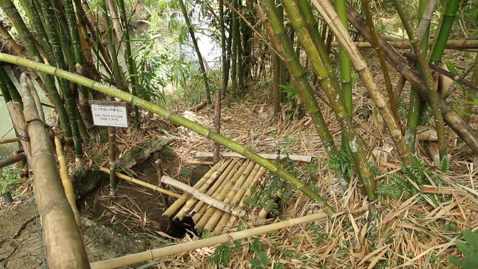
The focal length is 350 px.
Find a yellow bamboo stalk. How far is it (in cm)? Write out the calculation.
Location: (67, 183)
Endpoints: (37, 105), (82, 237)
Span in pixels = sqrt((82 - 37)^2 + (237 - 105)^2) = 139 px
Actual span ≈ 80.5 cm
Depth = focal length * actual span / span in pixels = 350 * 80.5 / 139 = 202.7 cm
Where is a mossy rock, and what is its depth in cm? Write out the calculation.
Location: (142, 152)
Endpoints: (121, 163), (167, 138)
Span in pixels = sqrt((167 - 121)^2 + (163 - 138)^2) = 52 px
Actual span ≈ 50.1 cm
Depth = focal length * actual span / span in pixels = 350 * 50.1 / 52 = 337.2 cm
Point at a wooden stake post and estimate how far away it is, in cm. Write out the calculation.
Location: (110, 120)
Endpoints: (108, 97), (114, 196)
Span in pixels = sqrt((114 - 108)^2 + (196 - 97)^2) = 99 px
Actual span ≈ 71.8 cm
Depth = focal length * actual span / span in pixels = 350 * 71.8 / 99 = 253.8 cm
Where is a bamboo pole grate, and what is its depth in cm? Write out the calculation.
Location: (222, 190)
Endpoints: (174, 220), (258, 164)
Span in pixels = sqrt((258 - 174)^2 + (220 - 164)^2) = 101 px
Actual span ≈ 82.4 cm
Depth = focal length * actual span / span in pixels = 350 * 82.4 / 101 = 285.5 cm
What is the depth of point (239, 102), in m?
4.164
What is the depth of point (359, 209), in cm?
189.9
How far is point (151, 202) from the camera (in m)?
3.040
